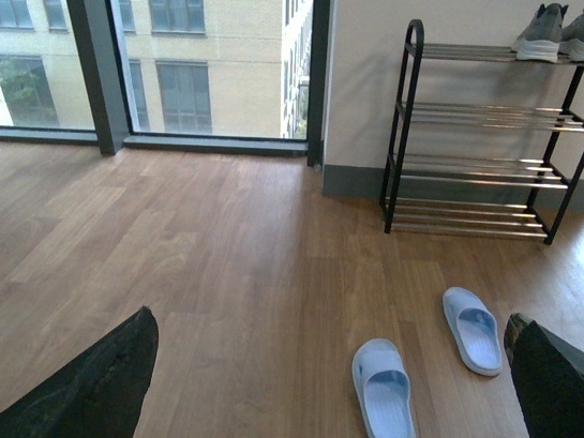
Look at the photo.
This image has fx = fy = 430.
> Let me know the depth of pixel <126, 225>. Answer in a sentence.
Pixel <126, 225> sits about 117.6 cm away.
> Can you tell how far pixel <482, 291> is from the camera? Tell me briefly.
About 93.9 cm from the camera.
> Is it pixel <557, 361> or pixel <367, 97> that's closer to the camera? Tell me briefly.
pixel <557, 361>
> Straight-line distance, pixel <482, 291> to pixel <126, 225>? Answer in a sentence.
It comes to 91.9 cm.
